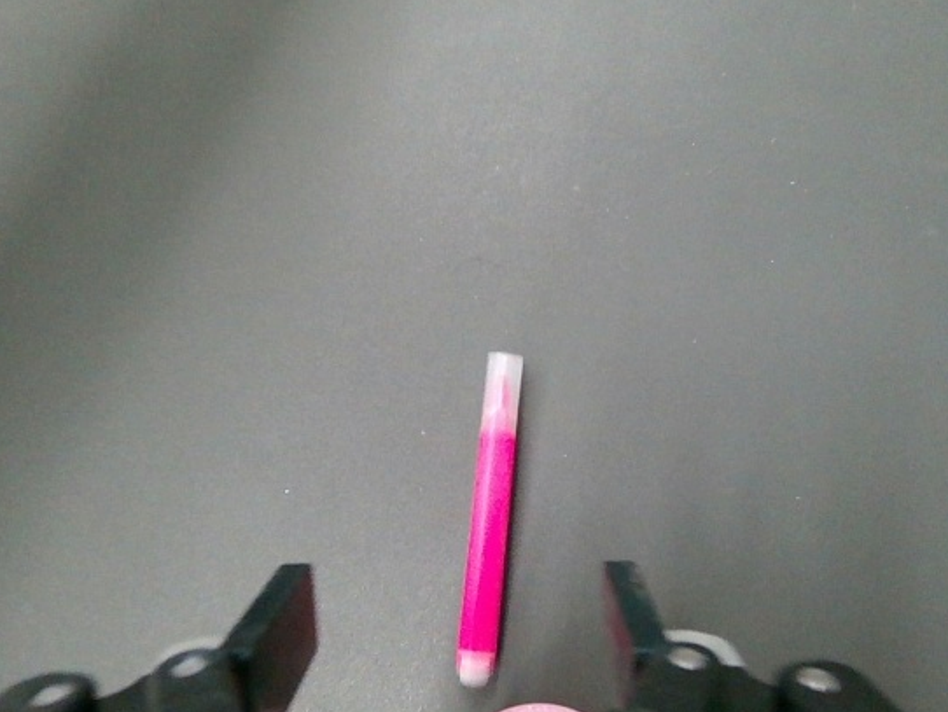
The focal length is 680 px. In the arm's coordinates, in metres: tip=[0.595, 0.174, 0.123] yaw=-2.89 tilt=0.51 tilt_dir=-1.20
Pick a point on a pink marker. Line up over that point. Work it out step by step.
Pink marker: pixel (483, 592)
Going straight down, the gripper lands at: (498, 637)
Error right in the picture ≈ -0.006 m
Error up in the picture ≈ 0.017 m
Picture right, in the arm's axes = (cos(yaw), sin(yaw)) = (cos(-2.89), sin(-2.89)) = (-0.969, -0.249)
Picture up, in the arm's axes = (-sin(yaw), cos(yaw)) = (0.249, -0.969)
Move = error right * picture right + error up * picture up = -0.006 * (-0.969, -0.249) + 0.017 * (0.249, -0.969) = (0.010, -0.015) m
Target = tip + move = (0.595, 0.174) + (0.010, -0.015) = (0.605, 0.159) m
Length of the move = sqrt(0.010^2 + (-0.015)^2) = 0.018 m
Lined up to begin with (within 0.02 m)? 0.018 < 0.02, so yes
